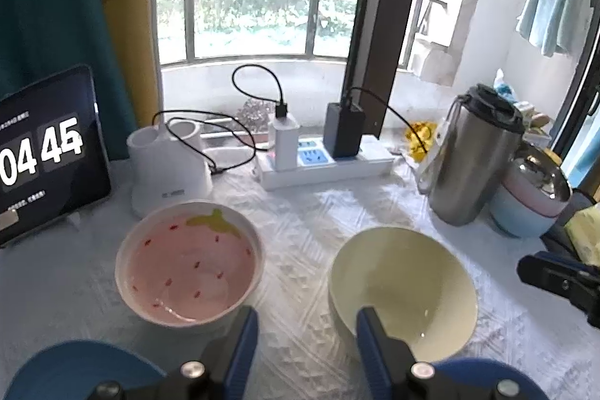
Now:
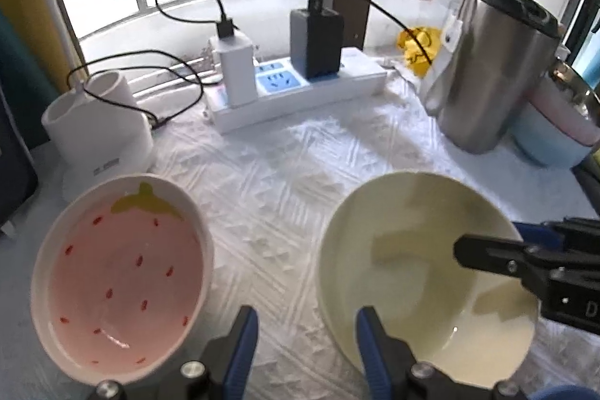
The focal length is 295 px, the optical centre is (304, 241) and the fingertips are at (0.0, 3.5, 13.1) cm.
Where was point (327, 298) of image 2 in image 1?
[332, 308]
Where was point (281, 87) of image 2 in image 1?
[314, 161]
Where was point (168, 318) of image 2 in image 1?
[214, 305]
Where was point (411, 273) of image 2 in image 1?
[394, 300]
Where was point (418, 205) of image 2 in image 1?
[403, 253]
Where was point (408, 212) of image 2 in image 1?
[395, 257]
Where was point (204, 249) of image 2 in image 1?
[257, 260]
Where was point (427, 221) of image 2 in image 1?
[409, 266]
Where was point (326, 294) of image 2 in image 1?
[331, 305]
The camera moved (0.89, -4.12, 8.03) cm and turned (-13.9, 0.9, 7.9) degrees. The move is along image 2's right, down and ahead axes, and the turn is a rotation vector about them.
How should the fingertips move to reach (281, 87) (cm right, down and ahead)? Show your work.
Match in image 1: (314, 161)
Lens distortion: too large to triangulate
Depth ≈ 24.6 cm
Right of the camera ≈ -2.1 cm
Down from the camera ≈ -14.3 cm
From the fingertips = (right, down, depth) − fingertips = (-2.1, -14.3, 24.6) − (0.0, 3.5, 13.1) = (-2.1, -17.8, 11.5) cm
Between the fingers? no
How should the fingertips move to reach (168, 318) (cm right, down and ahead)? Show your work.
Match in image 1: (214, 305)
Lens distortion: large, but it has little effect on this depth
Corrected for the turn = (214, 305) rotated by (13.9, -0.9, -7.9) degrees = (216, 245)
Disparity in y = 245 − 318 = -73 px
Pixels from centre = 245 − 241 = 4 px
Depth = (focal length × move down − pixels from centre × move ahead) / disparity = (295 × (-4.12) − 4 × 8.03) / (-73) = (-1215.4 − 32.12) / (-73) = -1247.52 / (-73) = 17.1 cm
Right of the camera ≈ -8.8 cm
Down from the camera ≈ 5.0 cm
From the fingertips = (right, down, depth) − fingertips = (-8.8, 5.0, 17.1) − (0.0, 3.5, 13.1) = (-8.8, 1.5, 4.0) cm
Between the fingers? no
